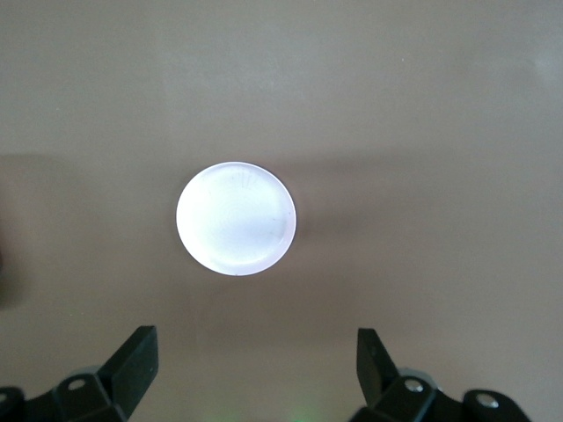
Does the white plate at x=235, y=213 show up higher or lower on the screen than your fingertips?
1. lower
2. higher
2.
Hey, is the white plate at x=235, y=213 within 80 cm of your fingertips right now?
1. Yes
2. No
1.
